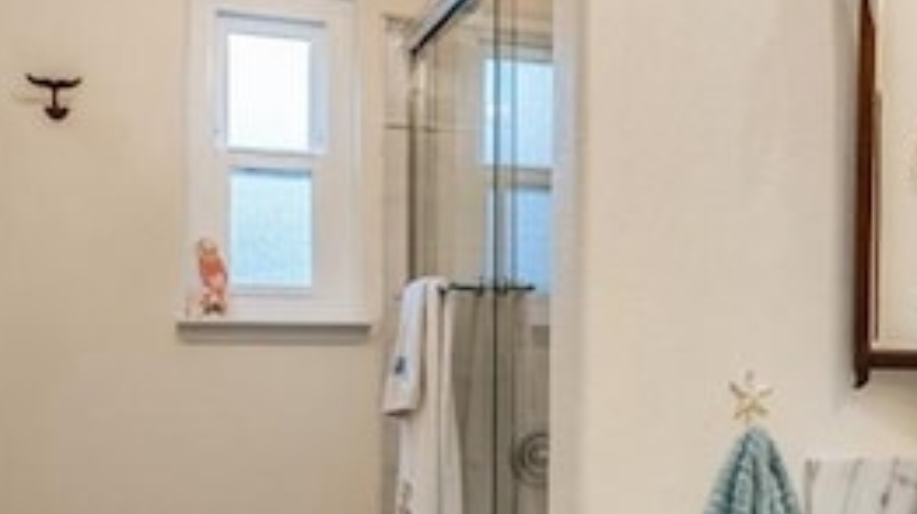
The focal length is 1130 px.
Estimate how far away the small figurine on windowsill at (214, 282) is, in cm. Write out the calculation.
Endpoints: (209, 237), (212, 317)
Actual span ≈ 22.3 cm
Span in the image = √((212 - 209)² + (317 - 237)²) = 80 px
Depth = focal length × actual span / span in the image = 1130 × 22.3 / 80 = 315.0 cm
